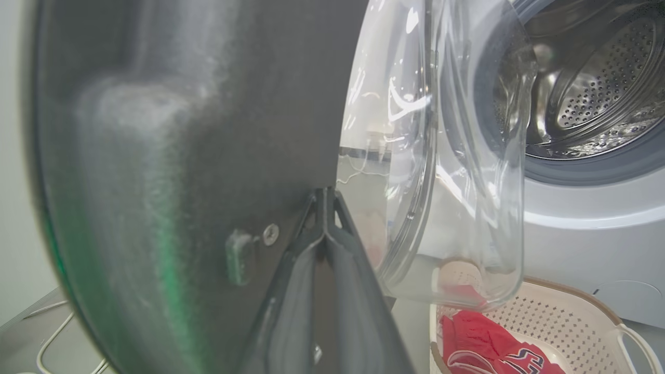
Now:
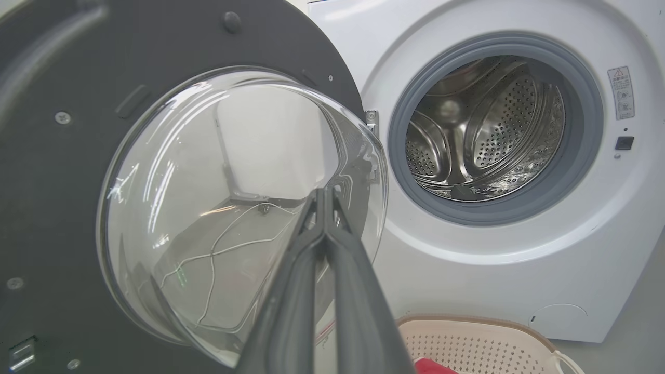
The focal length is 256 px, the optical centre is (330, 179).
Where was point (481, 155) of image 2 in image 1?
[567, 113]
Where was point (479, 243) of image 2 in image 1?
[553, 204]
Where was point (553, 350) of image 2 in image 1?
[617, 323]
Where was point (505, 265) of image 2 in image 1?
[579, 231]
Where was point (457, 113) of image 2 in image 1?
[548, 60]
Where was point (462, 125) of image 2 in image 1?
[551, 76]
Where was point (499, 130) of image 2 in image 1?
[595, 84]
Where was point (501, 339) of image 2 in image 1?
[557, 304]
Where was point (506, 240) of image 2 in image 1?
[587, 204]
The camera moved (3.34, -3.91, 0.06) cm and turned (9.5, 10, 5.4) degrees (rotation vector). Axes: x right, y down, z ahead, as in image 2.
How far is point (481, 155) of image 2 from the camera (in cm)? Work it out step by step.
Match in image 1: (567, 113)
Lens distortion: too large to triangulate
Estimated depth ≈ 80.1 cm
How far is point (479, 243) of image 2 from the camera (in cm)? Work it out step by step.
Match in image 1: (553, 204)
Lens distortion: too large to triangulate
Estimated depth ≈ 51.4 cm
